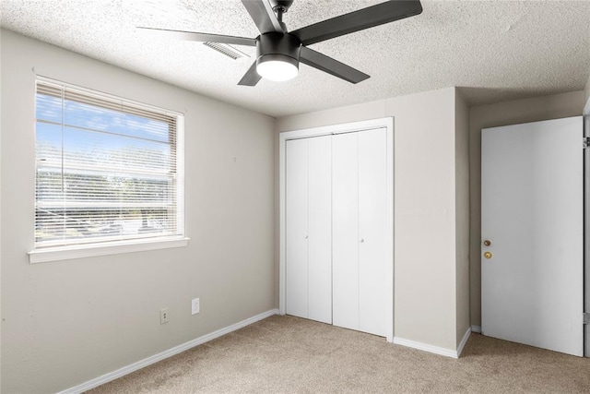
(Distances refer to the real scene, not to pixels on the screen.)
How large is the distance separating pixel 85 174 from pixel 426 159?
281 centimetres

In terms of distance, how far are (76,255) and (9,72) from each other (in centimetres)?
121

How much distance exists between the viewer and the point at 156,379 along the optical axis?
2.60 m

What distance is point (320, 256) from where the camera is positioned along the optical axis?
391cm

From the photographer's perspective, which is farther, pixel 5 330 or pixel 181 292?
pixel 181 292

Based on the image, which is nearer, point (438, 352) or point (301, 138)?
point (438, 352)

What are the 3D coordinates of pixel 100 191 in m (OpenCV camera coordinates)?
(-1.45, -0.04, 2.59)

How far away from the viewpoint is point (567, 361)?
9.61 feet

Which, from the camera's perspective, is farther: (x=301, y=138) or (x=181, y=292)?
(x=301, y=138)

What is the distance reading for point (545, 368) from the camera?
2795 millimetres

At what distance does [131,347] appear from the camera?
8.95ft

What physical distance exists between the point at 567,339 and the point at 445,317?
1094mm

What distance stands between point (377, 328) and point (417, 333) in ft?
1.37

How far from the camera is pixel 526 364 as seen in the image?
2873 mm

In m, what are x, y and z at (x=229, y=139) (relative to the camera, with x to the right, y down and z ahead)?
(-0.68, -0.59, 3.61)

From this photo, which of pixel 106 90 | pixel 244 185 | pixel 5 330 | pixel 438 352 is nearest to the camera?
pixel 5 330

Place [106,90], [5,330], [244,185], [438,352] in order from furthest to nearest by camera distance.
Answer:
[244,185] > [438,352] > [106,90] > [5,330]

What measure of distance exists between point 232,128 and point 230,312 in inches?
75.2

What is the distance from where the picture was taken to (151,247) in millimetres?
2865

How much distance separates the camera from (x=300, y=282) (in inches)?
160

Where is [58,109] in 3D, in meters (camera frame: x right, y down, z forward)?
(-1.61, -0.60, 2.37)

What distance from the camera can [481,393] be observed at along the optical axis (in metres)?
2.44

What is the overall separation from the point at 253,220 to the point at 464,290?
2277 mm
